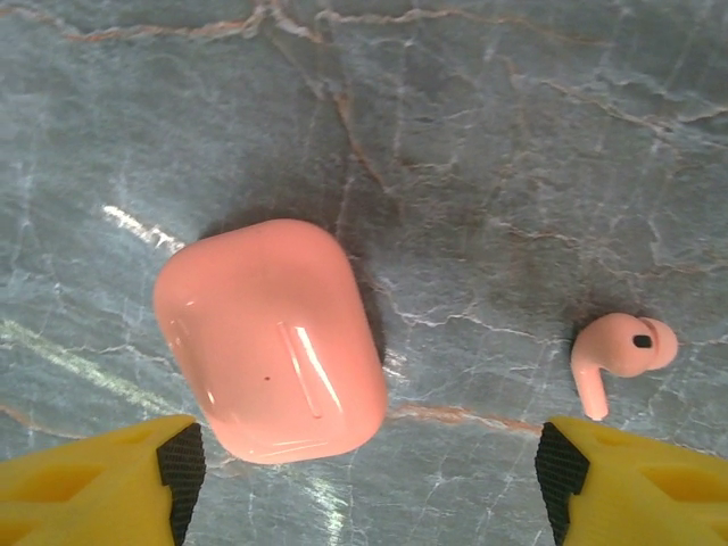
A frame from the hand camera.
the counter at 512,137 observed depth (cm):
9.6
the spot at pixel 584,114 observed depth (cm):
9.4
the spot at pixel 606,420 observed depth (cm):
12.5
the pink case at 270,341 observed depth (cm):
9.3
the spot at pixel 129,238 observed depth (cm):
10.7
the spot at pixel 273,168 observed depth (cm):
10.0
